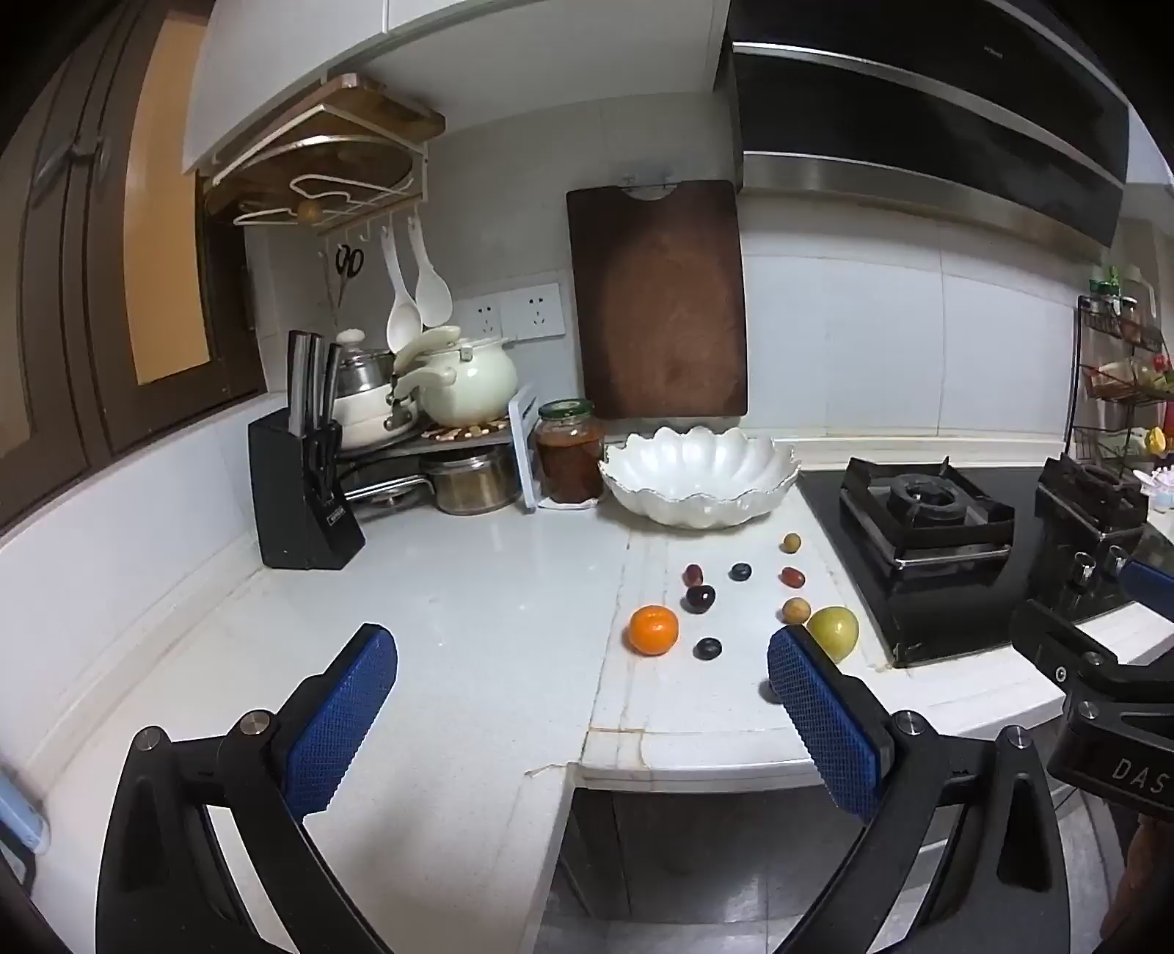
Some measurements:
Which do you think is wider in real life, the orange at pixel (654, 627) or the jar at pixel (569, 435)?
jar
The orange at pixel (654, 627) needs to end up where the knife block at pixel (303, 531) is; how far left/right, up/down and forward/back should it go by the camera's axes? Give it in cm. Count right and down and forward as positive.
[-44.9, -6.3, +17.6]
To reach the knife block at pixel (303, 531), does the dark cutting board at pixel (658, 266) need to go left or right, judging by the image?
left
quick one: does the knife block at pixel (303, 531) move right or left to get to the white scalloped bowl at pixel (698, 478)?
right
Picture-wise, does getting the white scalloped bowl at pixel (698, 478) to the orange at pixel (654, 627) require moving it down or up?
down
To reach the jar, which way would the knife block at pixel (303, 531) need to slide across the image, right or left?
right
